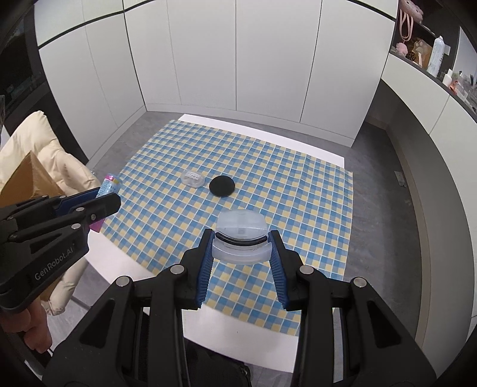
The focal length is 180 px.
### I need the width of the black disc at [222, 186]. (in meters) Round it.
0.06 meters.

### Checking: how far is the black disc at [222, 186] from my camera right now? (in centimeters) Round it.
40 centimeters.

